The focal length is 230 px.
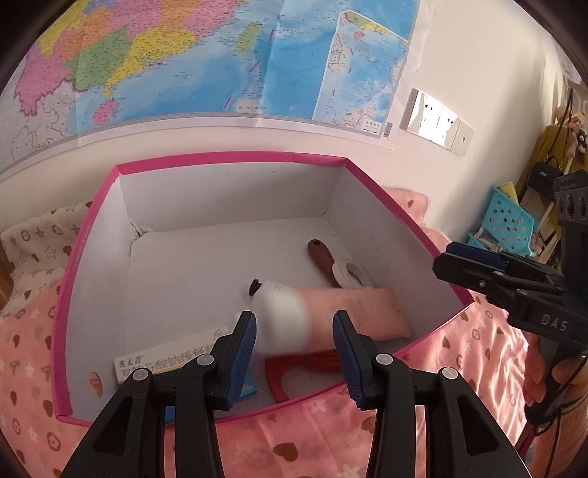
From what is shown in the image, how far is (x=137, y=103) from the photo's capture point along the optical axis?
168mm

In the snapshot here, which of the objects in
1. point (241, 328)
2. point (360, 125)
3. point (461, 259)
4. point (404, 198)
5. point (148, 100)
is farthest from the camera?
point (404, 198)

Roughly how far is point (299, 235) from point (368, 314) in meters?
0.153

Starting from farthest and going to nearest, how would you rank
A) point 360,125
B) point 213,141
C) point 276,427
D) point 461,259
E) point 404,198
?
point 404,198 → point 360,125 → point 213,141 → point 276,427 → point 461,259

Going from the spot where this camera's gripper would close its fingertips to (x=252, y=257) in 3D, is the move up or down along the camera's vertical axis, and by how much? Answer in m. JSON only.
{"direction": "up", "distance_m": 0.036}

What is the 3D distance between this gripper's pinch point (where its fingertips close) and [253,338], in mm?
32

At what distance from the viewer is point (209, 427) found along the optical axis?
4.9 cm

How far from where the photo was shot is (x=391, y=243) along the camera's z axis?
0.778 feet

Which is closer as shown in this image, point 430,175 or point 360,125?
point 360,125

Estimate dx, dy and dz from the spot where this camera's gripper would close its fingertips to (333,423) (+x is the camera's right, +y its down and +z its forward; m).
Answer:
(0.034, 0.108, 0.027)

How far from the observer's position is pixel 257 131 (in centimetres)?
25.8

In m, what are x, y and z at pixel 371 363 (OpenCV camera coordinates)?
(0.029, 0.040, 0.076)

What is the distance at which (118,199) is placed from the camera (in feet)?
0.613

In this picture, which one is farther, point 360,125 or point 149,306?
point 360,125

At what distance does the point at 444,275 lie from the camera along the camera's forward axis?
0.131m

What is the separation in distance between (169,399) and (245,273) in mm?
192

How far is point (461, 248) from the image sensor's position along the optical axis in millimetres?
150

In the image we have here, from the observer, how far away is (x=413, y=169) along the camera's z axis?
395mm

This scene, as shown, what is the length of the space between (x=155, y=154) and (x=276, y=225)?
0.643 feet

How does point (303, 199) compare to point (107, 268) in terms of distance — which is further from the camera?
point (303, 199)

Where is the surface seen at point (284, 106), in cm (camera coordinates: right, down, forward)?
(-1.3, -19.5, 24.2)

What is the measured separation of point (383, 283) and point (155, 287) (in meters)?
0.259

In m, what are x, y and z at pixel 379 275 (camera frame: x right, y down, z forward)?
(0.102, 0.020, 0.261)

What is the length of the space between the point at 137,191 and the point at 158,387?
0.755 ft

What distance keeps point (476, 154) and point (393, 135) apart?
0.341 meters

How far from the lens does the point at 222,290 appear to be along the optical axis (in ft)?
0.746

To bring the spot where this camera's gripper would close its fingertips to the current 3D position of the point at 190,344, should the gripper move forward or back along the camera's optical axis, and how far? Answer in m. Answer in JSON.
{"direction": "forward", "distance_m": 0.025}
